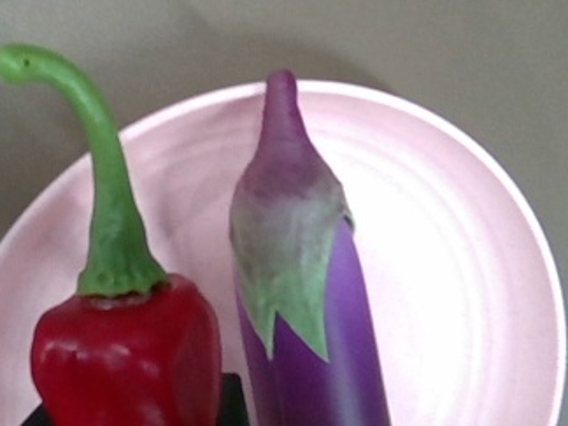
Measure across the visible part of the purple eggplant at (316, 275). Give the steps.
True span ≈ 3.3 cm
Edge pixels: (236, 290), (360, 268)
Apparent span = √((360 − 236)² + (290 − 268)²) = 126 px
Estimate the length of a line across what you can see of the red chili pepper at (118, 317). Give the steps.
True span ≈ 3.5 cm
Edge pixels: (38, 325), (211, 308)
Apparent span = √((211 − 38)² + (325 − 308)²) = 174 px
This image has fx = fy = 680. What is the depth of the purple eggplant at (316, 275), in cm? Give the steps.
Distance from the camera = focal length × true span / apparent span = 680 × 3.3 / 126 = 17.8 cm
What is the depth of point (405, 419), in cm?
24.2
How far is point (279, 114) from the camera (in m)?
0.181
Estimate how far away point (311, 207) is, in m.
0.171
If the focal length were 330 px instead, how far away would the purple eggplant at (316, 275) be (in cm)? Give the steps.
Distance from the camera = focal length × true span / apparent span = 330 × 3.3 / 126 = 8.6 cm
